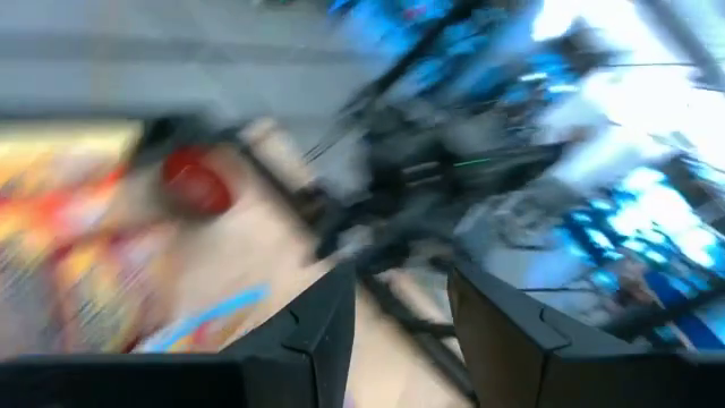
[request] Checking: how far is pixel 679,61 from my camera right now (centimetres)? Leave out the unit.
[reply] 335.0
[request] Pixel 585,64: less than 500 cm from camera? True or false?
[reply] true
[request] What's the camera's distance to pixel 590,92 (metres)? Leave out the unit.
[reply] 3.528
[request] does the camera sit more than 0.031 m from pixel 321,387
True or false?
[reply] true
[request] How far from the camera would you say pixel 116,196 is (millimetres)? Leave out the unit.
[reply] 336
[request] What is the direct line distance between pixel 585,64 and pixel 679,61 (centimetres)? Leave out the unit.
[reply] 79.1
